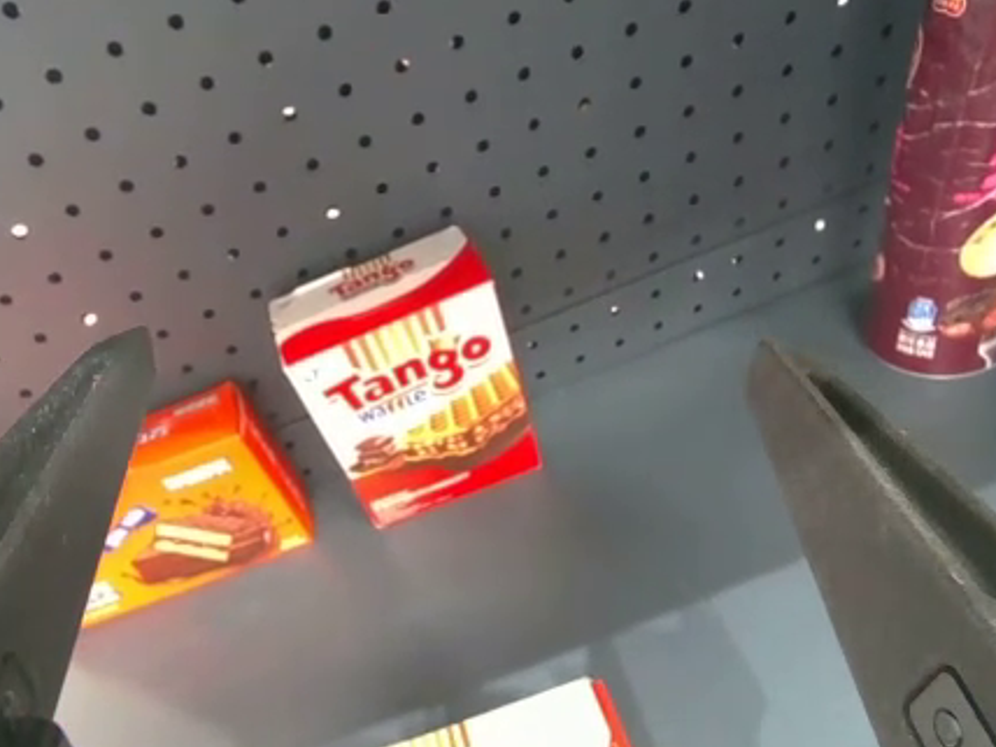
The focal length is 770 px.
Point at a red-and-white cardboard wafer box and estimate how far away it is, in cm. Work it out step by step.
Location: (392, 329)
Edge pixels: (313, 416), (508, 342)
Size in the image = sqrt((508 - 313)**2 + (416 - 342)**2) = 209 px
Real size ~ 8.8 cm
Distance = focal length * real size / size in the image = 770 * 8.8 / 209 = 32.4 cm
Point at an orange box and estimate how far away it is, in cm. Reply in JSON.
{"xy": [210, 510], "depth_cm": 35.3}
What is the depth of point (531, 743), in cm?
17.8
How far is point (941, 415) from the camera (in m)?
0.364
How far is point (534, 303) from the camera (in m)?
0.383
